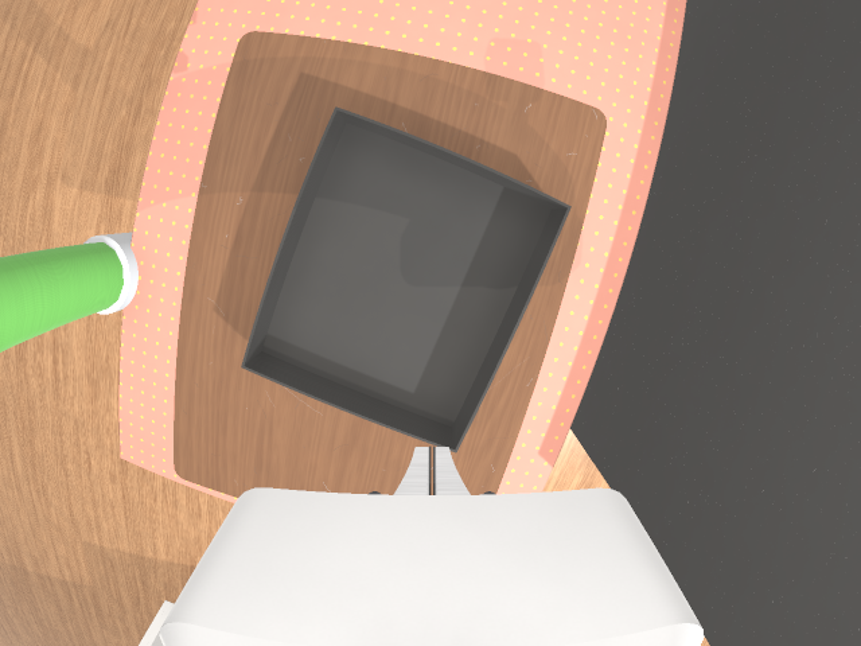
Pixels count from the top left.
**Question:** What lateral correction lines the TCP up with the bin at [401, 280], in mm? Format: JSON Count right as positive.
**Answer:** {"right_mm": -30}

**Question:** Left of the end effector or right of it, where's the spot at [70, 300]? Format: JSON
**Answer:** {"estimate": "left"}

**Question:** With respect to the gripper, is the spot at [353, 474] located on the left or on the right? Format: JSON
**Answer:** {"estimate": "left"}

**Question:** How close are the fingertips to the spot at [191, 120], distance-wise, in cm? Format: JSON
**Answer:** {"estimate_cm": 42.2}

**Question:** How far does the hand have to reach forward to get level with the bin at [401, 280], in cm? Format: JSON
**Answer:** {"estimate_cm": 26.5}

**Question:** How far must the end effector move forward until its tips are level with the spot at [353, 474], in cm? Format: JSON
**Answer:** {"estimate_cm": 26.1}

